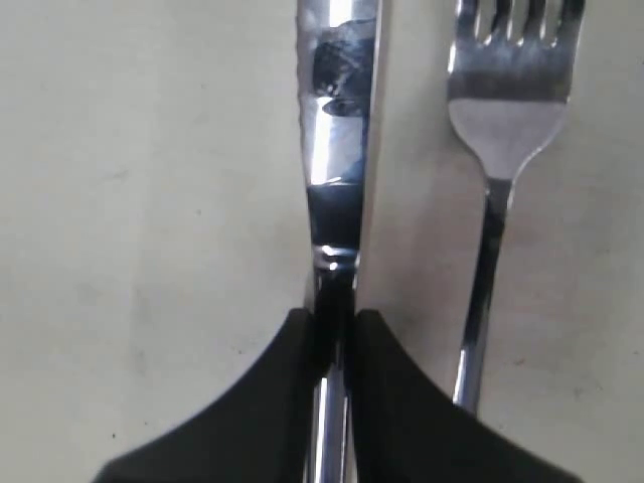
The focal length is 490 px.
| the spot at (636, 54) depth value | 0.102 m |
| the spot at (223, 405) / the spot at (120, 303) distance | 0.077 m |
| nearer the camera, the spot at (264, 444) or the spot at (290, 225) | the spot at (264, 444) |
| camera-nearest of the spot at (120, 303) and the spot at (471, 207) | the spot at (471, 207) |
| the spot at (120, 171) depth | 0.130 m |
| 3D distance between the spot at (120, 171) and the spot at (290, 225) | 0.047 m |
